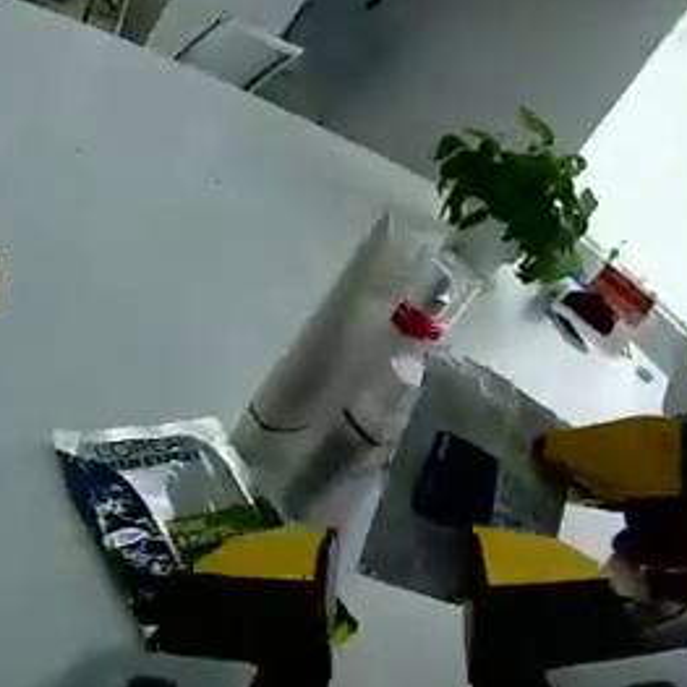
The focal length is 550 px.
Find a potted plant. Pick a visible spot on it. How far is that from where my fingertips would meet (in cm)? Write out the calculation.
Where the fingertips would meet: at (390, 492), depth ≈ 12.4 cm
Potted plant: at (513, 205), depth ≈ 106.0 cm
Ahead = object depth - fingertip depth = 106.0 - 12.4 = 93.6 cm
Right of the fingertips ≈ 22.1 cm
Down from the fingertips ≈ -19.7 cm
Total distance = sqrt(ahead^2 + right^2 + down^2) = sqrt(93.6^2 + 22.1^2 + (-19.7)^2) = 98.2 cm
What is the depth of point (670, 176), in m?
2.379
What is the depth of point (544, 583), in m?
0.082
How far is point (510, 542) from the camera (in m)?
0.097
